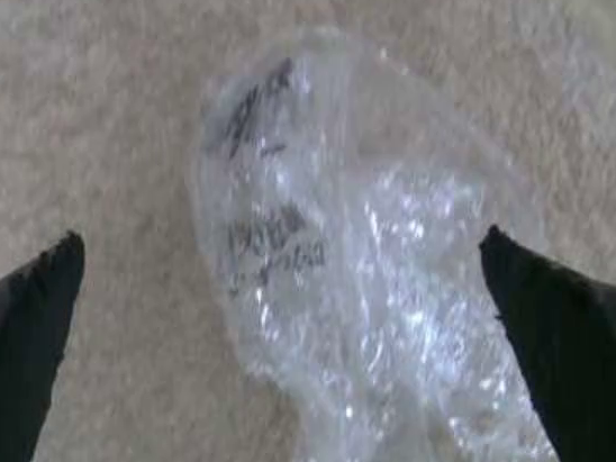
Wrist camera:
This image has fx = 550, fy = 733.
Quick check: how far is the spot at column 374, row 461 from the spot at column 64, row 115?
1) 22.1cm
2) 13.2cm
3) 37.1cm
2)
Of the spot at column 175, row 419 and the spot at column 96, row 39, which sits deeper in the scene?
1) the spot at column 96, row 39
2) the spot at column 175, row 419
1)
What's the camera's distance to the spot at column 183, row 325?
1) 11.5cm
2) 8.0cm
3) 16.8cm
4) 5.5cm
3)
Tell me how far into the scene the spot at column 103, row 128 sits, measured from the camera.
1) 25.4cm
2) 18.1cm
2)
What's the z-distance of the spot at column 199, row 433 from the camera?
1) 15.9cm
2) 9.7cm
1)
Distance between the spot at column 175, row 419 and the spot at column 183, row 325 please
1) 2.2cm
2) 3.7cm
1)
